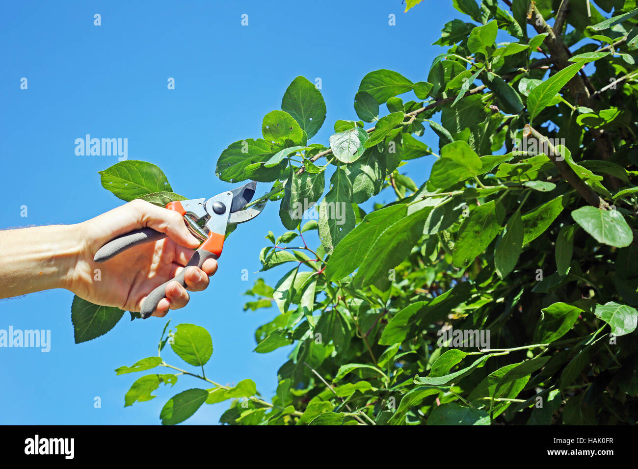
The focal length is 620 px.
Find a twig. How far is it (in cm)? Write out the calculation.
Location: (408, 114)
Edge pixels: (295, 173), (484, 85)
Apparent size = sqrt((484 - 295)^2 + (173 - 85)^2) = 208 px
True size ≈ 23.2 cm
Depth = focal length * true size / apparent size = 620 * 23.2 / 208 = 69.2 cm
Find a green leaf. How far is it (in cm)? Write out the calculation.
Location: (336, 211)
Edge pixels: (329, 252), (343, 169)
Apparent size = sqrt((343 - 329)^2 + (252 - 169)^2) = 84 px
True size ≈ 8.7 cm
Depth = focal length * true size / apparent size = 620 * 8.7 / 84 = 64.2 cm
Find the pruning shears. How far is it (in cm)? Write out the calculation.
Location: (200, 227)
Edge pixels: (95, 261), (267, 198)
Apparent size = sqrt((267 - 95)^2 + (261 - 198)^2) = 183 px
True size ≈ 21.3 cm
Depth = focal length * true size / apparent size = 620 * 21.3 / 183 = 72.2 cm
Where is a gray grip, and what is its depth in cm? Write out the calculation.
Location: (180, 278)
Edge pixels: (140, 313), (207, 250)
Apparent size = sqrt((207 - 140)^2 + (313 - 250)^2) = 92 px
True size ≈ 10.3 cm
Depth = focal length * true size / apparent size = 620 * 10.3 / 92 = 69.4 cm
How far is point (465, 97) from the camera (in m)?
0.699
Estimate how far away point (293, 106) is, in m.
0.646
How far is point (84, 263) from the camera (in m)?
0.712
